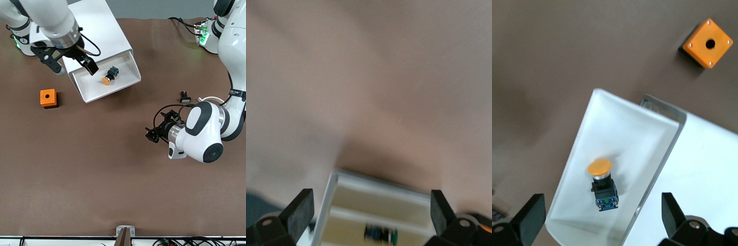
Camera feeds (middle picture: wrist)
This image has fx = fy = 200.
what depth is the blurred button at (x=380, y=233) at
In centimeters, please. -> Roughly 46.4 centimeters from the viewpoint.
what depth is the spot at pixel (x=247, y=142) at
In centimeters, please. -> Roughly 45.0 centimeters from the viewpoint.
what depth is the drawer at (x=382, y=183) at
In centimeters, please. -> Roughly 47.3 centimeters from the viewpoint.
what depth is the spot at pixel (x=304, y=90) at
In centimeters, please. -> Roughly 29.9 centimeters from the viewpoint.
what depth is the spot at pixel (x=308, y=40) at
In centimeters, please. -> Roughly 23.7 centimeters from the viewpoint.
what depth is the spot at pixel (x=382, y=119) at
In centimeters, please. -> Roughly 31.2 centimeters from the viewpoint.
